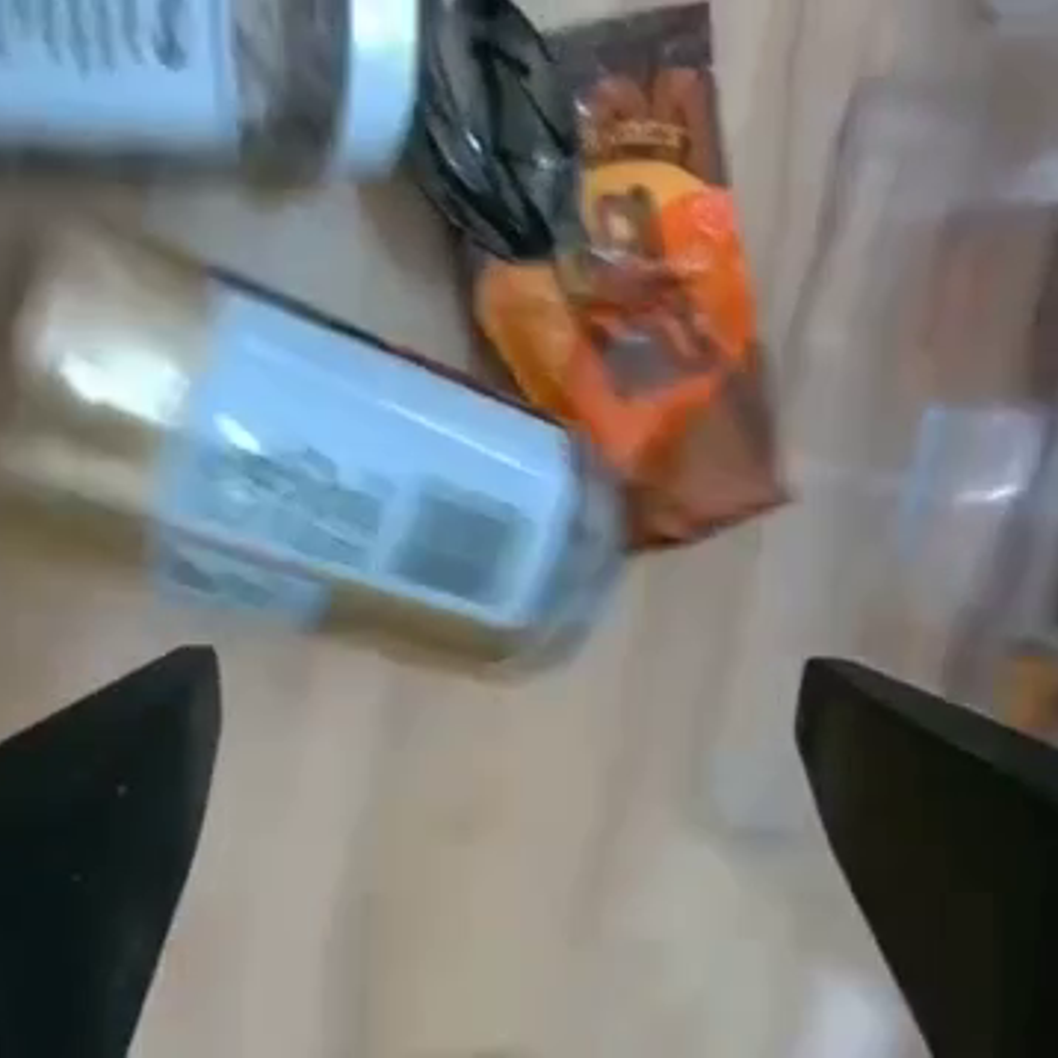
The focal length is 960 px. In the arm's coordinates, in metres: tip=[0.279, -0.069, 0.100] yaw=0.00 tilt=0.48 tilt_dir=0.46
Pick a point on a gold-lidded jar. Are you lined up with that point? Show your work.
Gold-lidded jar: at (294, 512)
Going straight down, the gripper lands at: (335, 590)
Error right in the image: about -0.007 m
Error up in the image: about 0.014 m
Image right, in the arm's axes = (cos(yaw), sin(yaw)) = (cos(0.00), sin(0.00)) = (1.000, 0.000)
Image up, in the arm's axes = (-sin(yaw), cos(yaw)) = (0.000, 1.000)
Move = error right * image right + error up * image up = -0.007 * (1.000, 0.000) + 0.014 * (0.000, 1.000) = (-0.007, 0.014) m
New position = tip + move = (0.279, -0.069) + (-0.007, 0.014) = (0.272, -0.055) m
Length of the move = sqrt((-0.007)^2 + 0.014^2) = 0.016 m
Lined up (within 0.02 m)? 0.016 < 0.02, so yes
